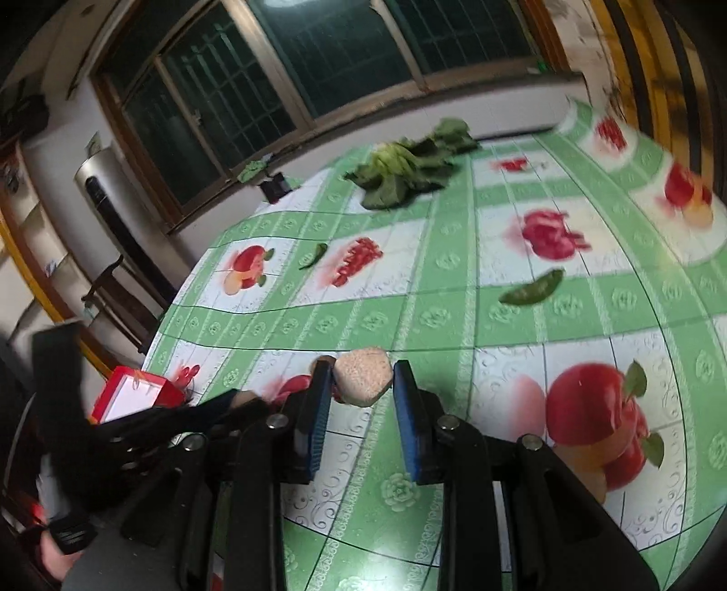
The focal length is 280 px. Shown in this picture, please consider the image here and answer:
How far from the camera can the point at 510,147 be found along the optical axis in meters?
0.393

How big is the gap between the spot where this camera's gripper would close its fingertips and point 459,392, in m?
0.064

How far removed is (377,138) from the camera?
110.5 centimetres

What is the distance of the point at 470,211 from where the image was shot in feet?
0.955

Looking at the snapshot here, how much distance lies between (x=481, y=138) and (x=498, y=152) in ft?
0.383

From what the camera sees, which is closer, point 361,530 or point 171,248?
point 361,530

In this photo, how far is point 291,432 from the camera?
2.91 inches

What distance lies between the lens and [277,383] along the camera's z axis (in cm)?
22.4

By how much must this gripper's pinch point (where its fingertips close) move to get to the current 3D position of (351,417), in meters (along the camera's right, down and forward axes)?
(-0.007, 0.040, 0.043)

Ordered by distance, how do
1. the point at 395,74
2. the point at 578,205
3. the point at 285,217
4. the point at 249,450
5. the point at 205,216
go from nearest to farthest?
the point at 249,450, the point at 578,205, the point at 285,217, the point at 395,74, the point at 205,216

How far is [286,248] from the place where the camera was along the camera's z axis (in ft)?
1.305

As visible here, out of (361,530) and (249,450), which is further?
(361,530)

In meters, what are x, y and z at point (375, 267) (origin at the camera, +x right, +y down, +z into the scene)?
(0.016, -0.033, 0.286)

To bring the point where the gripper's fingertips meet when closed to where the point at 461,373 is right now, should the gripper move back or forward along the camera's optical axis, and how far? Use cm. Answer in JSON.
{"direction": "forward", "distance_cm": 3.1}

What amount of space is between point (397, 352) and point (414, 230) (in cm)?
16.6

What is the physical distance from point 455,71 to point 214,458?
1.404 m

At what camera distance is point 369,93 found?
1083 millimetres

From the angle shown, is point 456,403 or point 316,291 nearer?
point 456,403

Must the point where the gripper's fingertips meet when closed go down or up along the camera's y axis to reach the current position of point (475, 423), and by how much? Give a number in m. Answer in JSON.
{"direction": "down", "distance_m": 0.031}

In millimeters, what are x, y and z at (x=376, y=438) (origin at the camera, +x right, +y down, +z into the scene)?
(10, 83, 153)

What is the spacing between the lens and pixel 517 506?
48 mm

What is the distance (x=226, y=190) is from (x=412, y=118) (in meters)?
1.114

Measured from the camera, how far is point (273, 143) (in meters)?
1.337

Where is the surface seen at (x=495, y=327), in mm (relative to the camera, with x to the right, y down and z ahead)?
(91, 18, 172)

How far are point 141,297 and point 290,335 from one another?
1.784 meters

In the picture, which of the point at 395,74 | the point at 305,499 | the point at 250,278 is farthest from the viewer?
the point at 395,74

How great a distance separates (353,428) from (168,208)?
7.091ft
